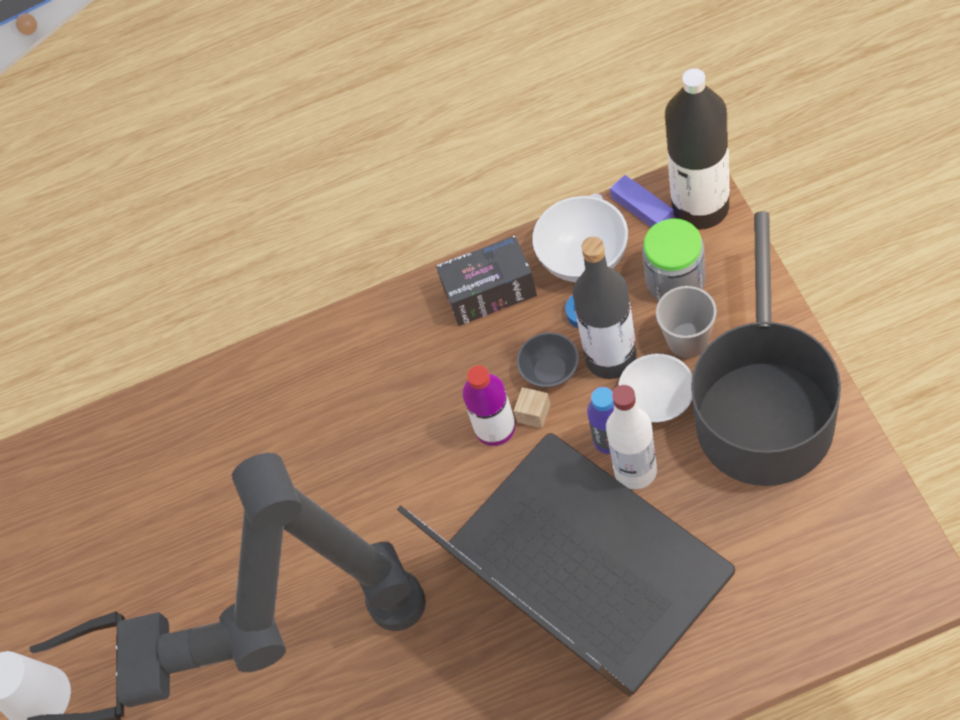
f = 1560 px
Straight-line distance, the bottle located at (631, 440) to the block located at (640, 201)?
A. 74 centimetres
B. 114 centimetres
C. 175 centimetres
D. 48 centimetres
D.
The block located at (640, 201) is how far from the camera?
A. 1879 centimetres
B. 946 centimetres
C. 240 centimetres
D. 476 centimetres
C.
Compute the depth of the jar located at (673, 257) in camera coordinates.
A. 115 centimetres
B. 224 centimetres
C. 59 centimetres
B.
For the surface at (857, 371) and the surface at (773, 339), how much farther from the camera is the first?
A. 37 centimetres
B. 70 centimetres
B.
